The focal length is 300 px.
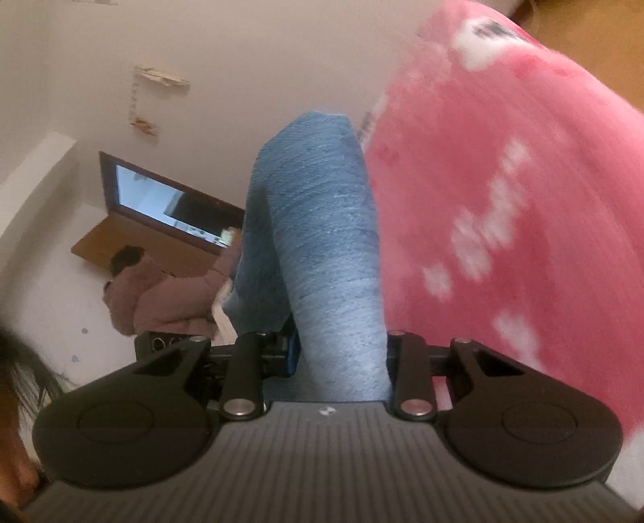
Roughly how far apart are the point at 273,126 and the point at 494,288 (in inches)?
64.76

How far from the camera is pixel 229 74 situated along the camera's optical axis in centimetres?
136.9

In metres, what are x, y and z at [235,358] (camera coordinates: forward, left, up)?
(0.082, 0.026, -0.031)

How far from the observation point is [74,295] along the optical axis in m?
1.881

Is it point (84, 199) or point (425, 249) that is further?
point (84, 199)

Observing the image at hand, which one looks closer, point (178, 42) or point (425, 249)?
point (425, 249)

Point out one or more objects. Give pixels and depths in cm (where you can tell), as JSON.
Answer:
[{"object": "pink blanket", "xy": [503, 201], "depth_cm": 25.5}, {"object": "brownish-pink jacket", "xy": [161, 298]}, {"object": "dark framed screen", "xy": [169, 201], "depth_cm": 228.7}]

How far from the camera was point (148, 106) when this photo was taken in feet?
4.998

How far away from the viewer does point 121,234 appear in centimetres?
223.2

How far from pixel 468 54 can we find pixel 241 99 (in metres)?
1.419

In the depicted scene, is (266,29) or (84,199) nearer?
(266,29)

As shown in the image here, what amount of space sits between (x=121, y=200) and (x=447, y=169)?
2.884 m

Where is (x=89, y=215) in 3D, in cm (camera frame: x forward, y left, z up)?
(225.5, 230.1, 37.6)

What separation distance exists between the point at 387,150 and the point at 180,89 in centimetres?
148.9

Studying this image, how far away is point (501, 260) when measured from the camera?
239mm

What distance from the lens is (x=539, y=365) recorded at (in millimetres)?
166

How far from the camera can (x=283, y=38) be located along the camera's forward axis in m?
1.200

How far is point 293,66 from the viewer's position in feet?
4.353
